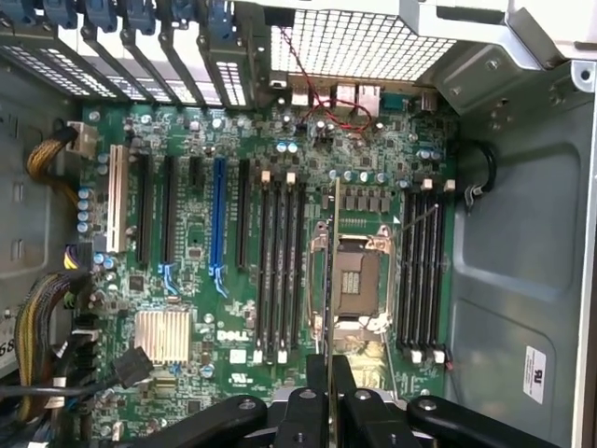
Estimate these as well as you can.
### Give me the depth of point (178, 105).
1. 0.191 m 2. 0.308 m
2

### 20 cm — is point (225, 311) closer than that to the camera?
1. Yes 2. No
2

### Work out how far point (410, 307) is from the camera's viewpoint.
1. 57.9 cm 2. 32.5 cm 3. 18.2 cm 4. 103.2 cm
2

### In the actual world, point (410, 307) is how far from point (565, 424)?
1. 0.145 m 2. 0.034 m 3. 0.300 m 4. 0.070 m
1

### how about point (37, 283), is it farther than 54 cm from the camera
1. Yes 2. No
2

